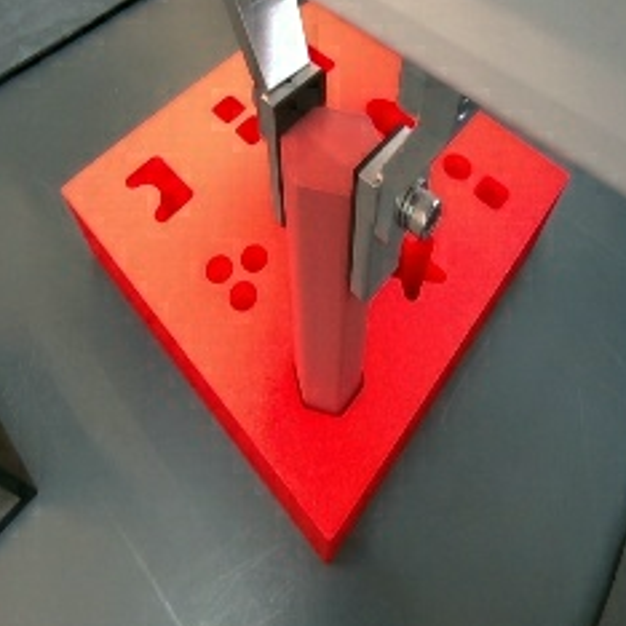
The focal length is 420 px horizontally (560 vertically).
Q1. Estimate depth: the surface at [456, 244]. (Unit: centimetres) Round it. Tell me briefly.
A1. Roughly 24 centimetres.

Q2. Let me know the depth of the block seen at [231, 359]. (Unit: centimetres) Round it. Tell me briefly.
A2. Somewhere near 21 centimetres.

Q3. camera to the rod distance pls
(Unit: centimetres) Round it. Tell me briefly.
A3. The camera is 15 centimetres from the rod.

